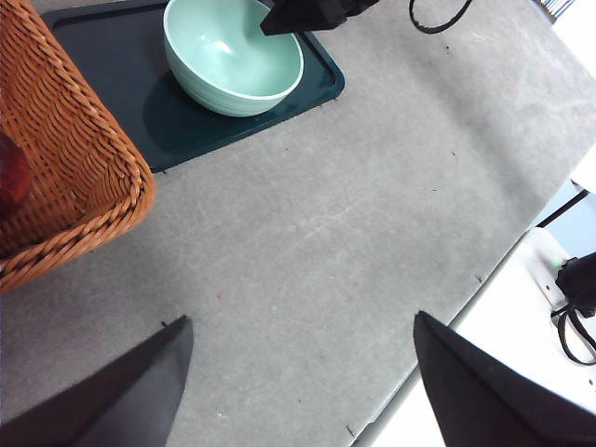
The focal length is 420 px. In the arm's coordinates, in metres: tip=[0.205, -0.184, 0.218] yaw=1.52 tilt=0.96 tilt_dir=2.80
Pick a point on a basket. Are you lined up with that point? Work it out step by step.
Basket: at (64, 141)
Going straight down, the gripper lands at: (193, 414)
Offset right in the picture ≈ -0.115 m
Offset up in the picture ≈ 0.158 m
Picture right, in the arm's axes = (cos(yaw), sin(yaw)) = (cos(1.52), sin(1.52)) = (0.051, 0.999)
Picture up, in the arm's axes = (-sin(yaw), cos(yaw)) = (-0.999, 0.051)
Move = offset right * picture right + offset up * picture up = -0.115 * (0.051, 0.999) + 0.158 * (-0.999, 0.051) = (-0.164, -0.107) m
Target = tip + move = (0.205, -0.184) + (-0.164, -0.107) = (0.041, -0.291) m
Distance to move = sqrt((-0.164)^2 + (-0.107)^2) = 0.196 m
Lined up (within 0.02 m)? 0.196 >= 0.02, so no
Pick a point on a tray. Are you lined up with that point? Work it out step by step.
Tray: at (321, 78)
Going straight down, the gripper lands at: (193, 414)
Offset right in the picture ≈ 0.090 m
Offset up in the picture ≈ 0.343 m
Picture right, in the arm's axes = (cos(yaw), sin(yaw)) = (cos(1.52), sin(1.52)) = (0.051, 0.999)
Picture up, in the arm's axes = (-sin(yaw), cos(yaw)) = (-0.999, 0.051)
Move = offset right * picture right + offset up * picture up = 0.090 * (0.051, 0.999) + 0.343 * (-0.999, 0.051) = (-0.338, 0.107) m
Target = tip + move = (0.205, -0.184) + (-0.338, 0.107) = (-0.133, -0.077) m
Distance to move = sqrt((-0.338)^2 + 0.107^2) = 0.355 m
Lined up (within 0.02 m)? 0.355 >= 0.02, so no
